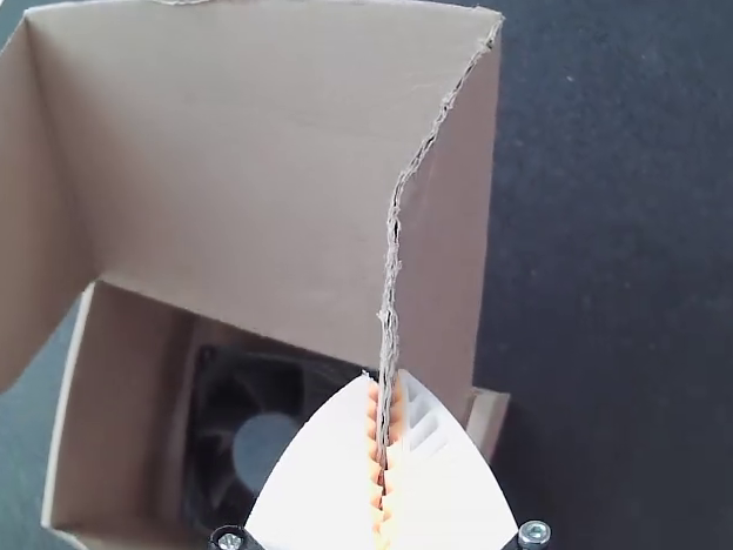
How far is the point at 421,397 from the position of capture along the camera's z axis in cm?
13.4

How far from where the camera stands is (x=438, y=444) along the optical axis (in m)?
0.120

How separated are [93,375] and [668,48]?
33.8 centimetres

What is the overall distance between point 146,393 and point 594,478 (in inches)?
8.74

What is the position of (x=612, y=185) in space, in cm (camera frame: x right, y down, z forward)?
(12.0, -4.4, 29.4)

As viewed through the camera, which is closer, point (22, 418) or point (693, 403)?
point (693, 403)

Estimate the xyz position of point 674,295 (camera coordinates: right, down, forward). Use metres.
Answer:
(0.145, 0.009, 0.274)

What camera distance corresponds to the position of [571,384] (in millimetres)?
281

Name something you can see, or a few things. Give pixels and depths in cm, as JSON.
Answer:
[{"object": "dark fan", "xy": [255, 431], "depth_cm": 29.9}]

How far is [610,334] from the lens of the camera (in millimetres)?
280

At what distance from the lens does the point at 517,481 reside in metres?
0.278

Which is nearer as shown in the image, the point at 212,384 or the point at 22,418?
the point at 212,384

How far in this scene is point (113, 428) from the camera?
0.285 metres

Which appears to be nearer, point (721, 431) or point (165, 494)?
point (721, 431)

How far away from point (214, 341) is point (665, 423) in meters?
0.227

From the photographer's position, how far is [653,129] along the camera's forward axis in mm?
293

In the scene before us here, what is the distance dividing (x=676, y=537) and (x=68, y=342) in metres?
0.364

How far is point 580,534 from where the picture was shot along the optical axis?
263 millimetres
